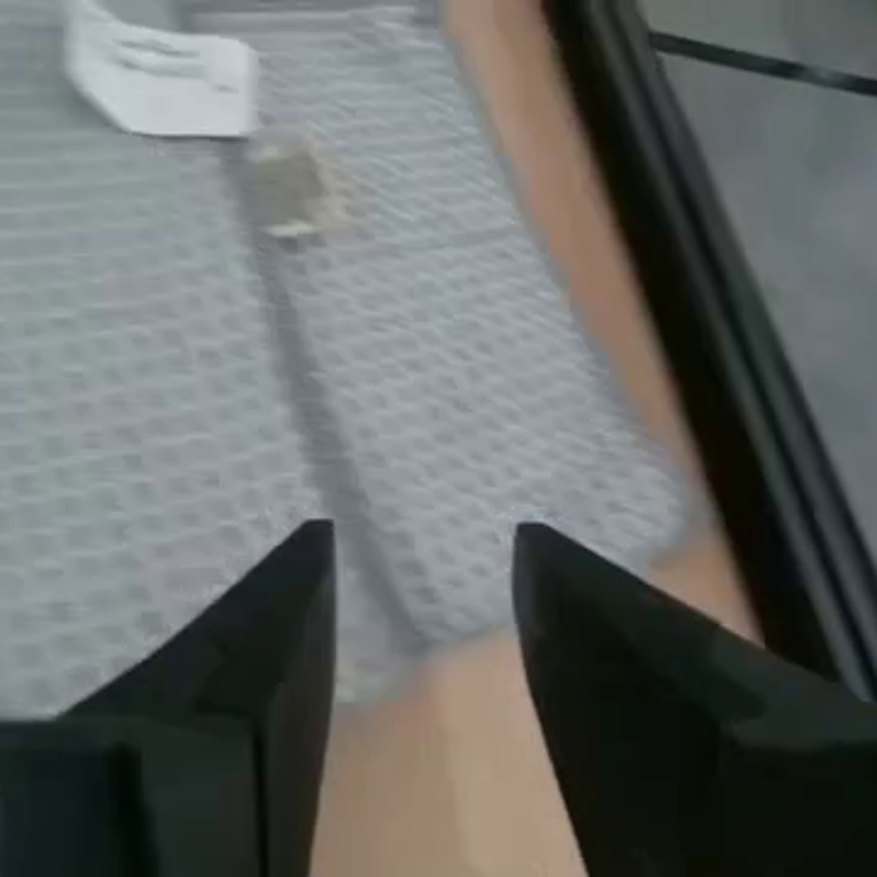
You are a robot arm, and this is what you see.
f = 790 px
In the wrist-mounted camera's frame, is an up or a down shift needed to point at the small printed label at (166, 81)? -> It has to go up to point at the small printed label at (166, 81).
What side-to-side motion aligns the claw with the small printed label at (166, 81)? Give it in mm. A rough figure will do. -> Roughly 59mm to the left.
Tell me the along-axis distance from the gripper's tips to the small printed label at (166, 81). Give it in mm. A rough figure will do. -> 147mm from the fingertips.
